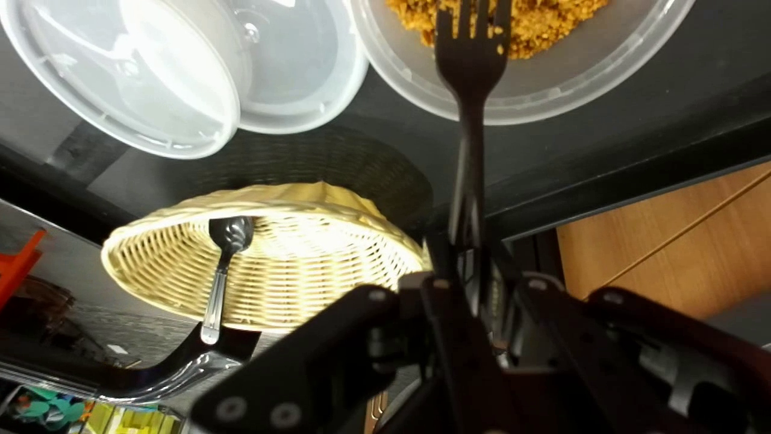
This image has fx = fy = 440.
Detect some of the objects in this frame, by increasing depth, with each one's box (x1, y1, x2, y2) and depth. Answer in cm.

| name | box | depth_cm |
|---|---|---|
| clear plastic bowl | [351, 0, 695, 125] | 18.1 |
| clear plastic bowl | [225, 0, 368, 134] | 23.3 |
| clear plastic bowl | [0, 0, 251, 159] | 24.2 |
| silver spoon | [201, 216, 254, 345] | 33.5 |
| wicker basket | [101, 183, 426, 332] | 36.4 |

